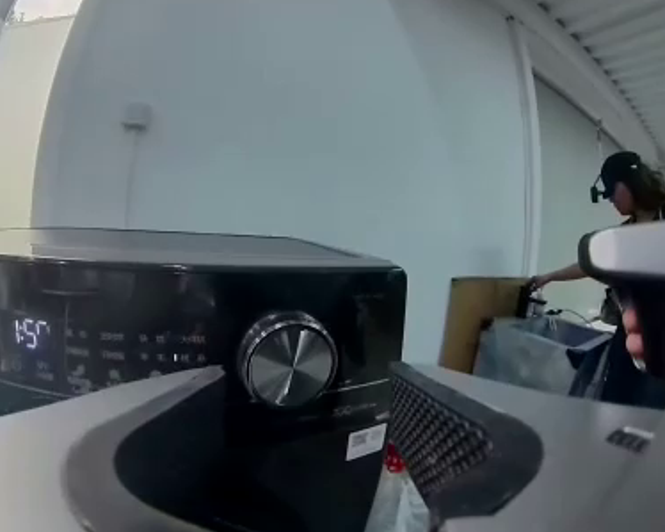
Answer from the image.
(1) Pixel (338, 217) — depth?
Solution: 981 millimetres
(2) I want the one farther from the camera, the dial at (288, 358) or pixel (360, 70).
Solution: pixel (360, 70)
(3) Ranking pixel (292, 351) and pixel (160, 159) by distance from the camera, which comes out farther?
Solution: pixel (160, 159)
